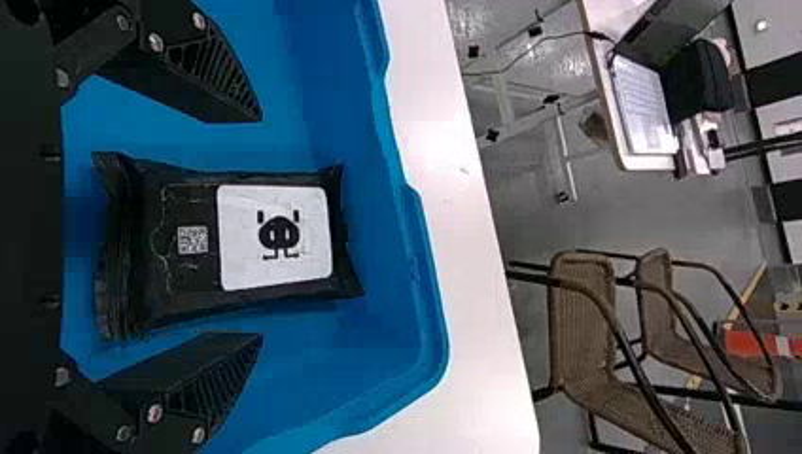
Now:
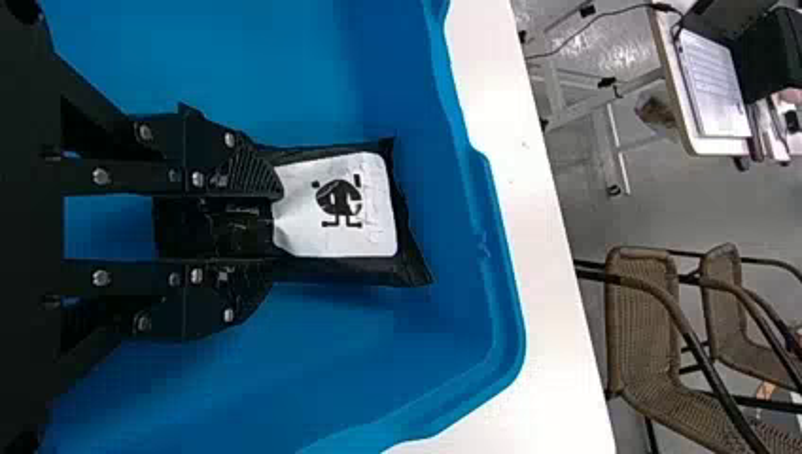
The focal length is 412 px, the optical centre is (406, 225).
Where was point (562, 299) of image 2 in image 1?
[494, 308]
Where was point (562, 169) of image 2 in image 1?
[516, 175]
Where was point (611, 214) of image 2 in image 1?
[559, 219]
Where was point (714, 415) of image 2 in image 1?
[642, 405]
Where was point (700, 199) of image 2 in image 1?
[640, 205]
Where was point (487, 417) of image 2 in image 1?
[422, 414]
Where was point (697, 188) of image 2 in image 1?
[637, 195]
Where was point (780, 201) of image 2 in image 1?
[709, 208]
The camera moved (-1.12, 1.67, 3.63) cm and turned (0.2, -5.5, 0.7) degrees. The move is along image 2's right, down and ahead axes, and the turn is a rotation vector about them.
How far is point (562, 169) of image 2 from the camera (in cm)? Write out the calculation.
In image 1: (516, 175)
Lens distortion: small
With the camera's turn undone = (516, 175) rotated by (-0.2, 5.5, -0.7) degrees = (559, 173)
Parallax in y = 173 - 169 = 4 px, too small to triangulate
Depth by eye ≈ 175.8 cm
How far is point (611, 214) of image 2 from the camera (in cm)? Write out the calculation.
In image 1: (559, 219)
Lens distortion: small
With the camera's turn undone = (559, 219) rotated by (-0.2, 5.5, -0.7) degrees = (606, 218)
Parallax in x = 606 - 611 = -5 px, too small to triangulate
Depth by eye ≈ 193.4 cm
